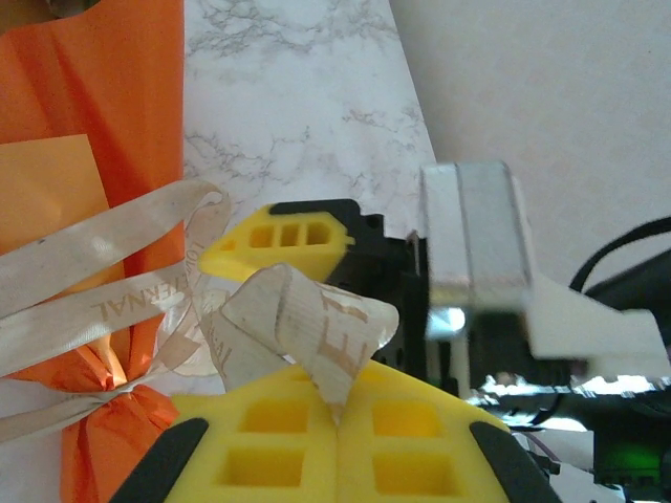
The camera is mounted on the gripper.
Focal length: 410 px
The range from the camera to pixel x=282, y=62 is 16.4 inches.
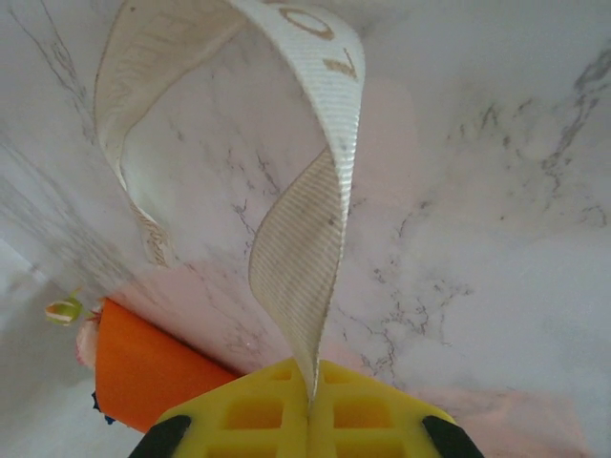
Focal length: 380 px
The range from the camera to pixel x=410, y=184 is 4.0 inches.
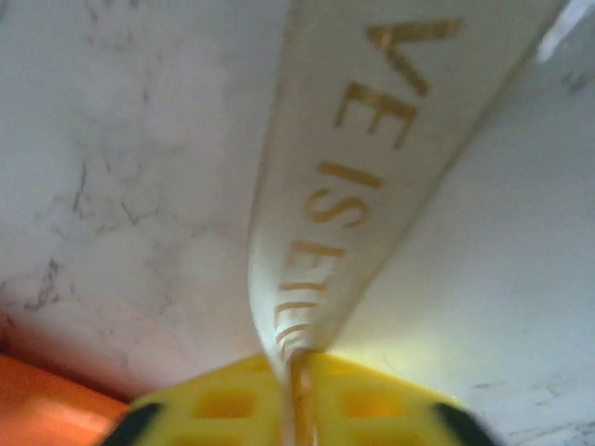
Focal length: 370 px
The range from the camera to pixel x=278, y=347 is 3.2 inches.
